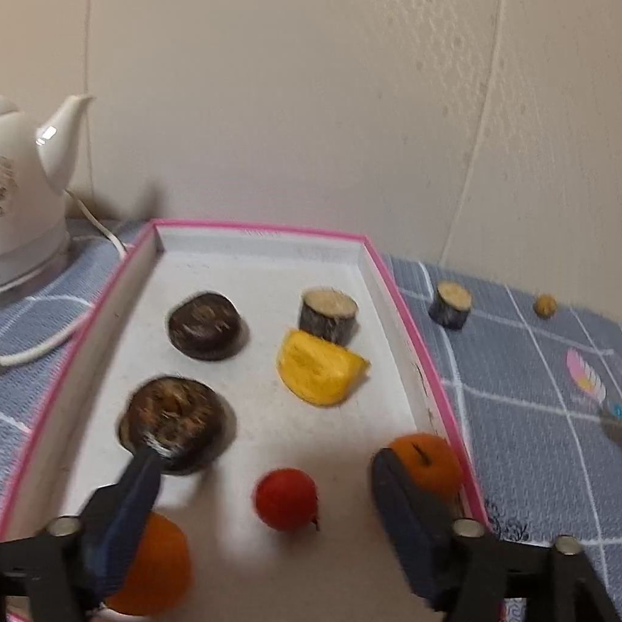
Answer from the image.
Checking: how far is the pink-rimmed white tray from my camera right now? Report lengths in inches. Round it.
5
0.41 inches wide hole, the small red fruit pass or not
no
